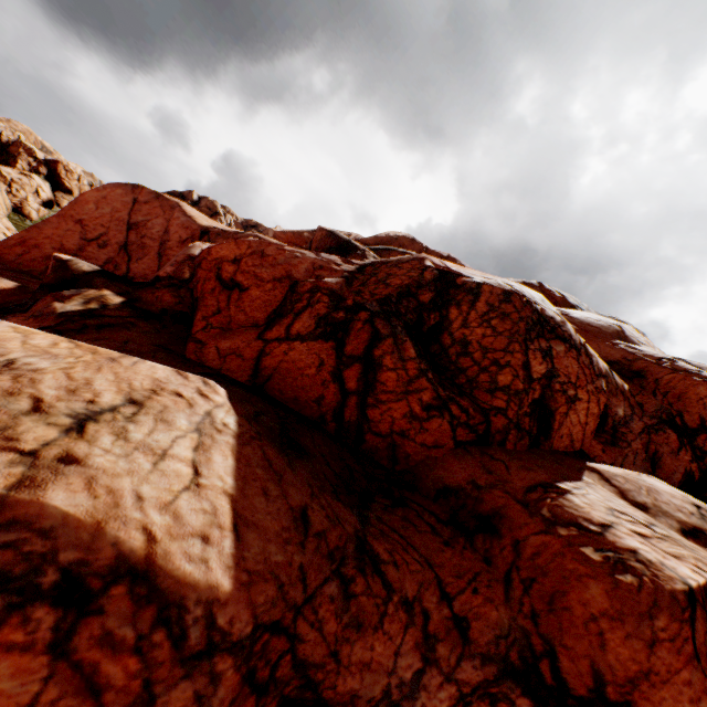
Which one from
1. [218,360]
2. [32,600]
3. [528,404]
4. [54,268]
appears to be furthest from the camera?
[54,268]

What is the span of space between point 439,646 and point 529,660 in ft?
6.43

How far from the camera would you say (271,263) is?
47.3 feet

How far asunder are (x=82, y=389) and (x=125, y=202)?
29.3 m

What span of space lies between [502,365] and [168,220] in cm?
2713

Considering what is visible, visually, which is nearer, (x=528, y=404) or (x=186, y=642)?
(x=186, y=642)

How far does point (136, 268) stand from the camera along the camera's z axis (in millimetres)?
25875

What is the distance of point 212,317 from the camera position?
14.4m

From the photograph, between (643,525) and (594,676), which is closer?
(594,676)

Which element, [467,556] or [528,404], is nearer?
[467,556]

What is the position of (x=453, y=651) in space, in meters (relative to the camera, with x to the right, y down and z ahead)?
(2.06, 6.15, 7.30)

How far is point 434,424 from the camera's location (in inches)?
451

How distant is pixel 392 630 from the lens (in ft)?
22.7

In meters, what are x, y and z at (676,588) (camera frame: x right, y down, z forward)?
(6.65, 4.83, 7.27)

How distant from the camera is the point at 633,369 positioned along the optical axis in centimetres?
1966

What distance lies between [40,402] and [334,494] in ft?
18.2

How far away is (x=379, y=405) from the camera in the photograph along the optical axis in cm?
1164

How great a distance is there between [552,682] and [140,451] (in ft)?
29.9

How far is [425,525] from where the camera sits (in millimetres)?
9078

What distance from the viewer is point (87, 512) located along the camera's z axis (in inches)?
175

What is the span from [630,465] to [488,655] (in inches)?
470

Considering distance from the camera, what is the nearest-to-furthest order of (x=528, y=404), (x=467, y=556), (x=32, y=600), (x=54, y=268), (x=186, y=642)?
(x=32, y=600) < (x=186, y=642) < (x=467, y=556) < (x=528, y=404) < (x=54, y=268)

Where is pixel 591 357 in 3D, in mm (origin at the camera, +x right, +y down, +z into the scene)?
(9760, 159, 14492)
